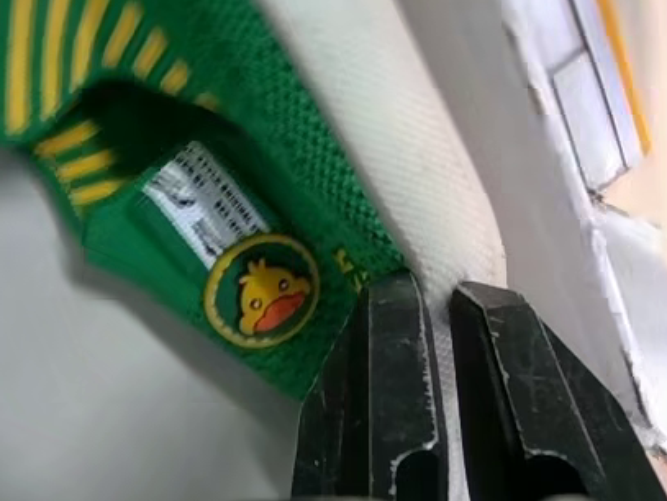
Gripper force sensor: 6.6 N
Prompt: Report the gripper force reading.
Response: The gripper force reading is 6.6 N.

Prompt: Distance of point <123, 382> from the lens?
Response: 124 mm

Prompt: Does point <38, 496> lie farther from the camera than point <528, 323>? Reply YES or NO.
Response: YES

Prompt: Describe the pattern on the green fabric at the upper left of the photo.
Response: It has yellow stripes on a green background.

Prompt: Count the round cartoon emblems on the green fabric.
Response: There is one round emblem.

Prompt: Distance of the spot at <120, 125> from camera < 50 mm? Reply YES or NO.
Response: NO

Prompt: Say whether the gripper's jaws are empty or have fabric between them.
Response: The jaws have fabric between them.

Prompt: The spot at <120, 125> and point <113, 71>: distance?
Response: 15 mm

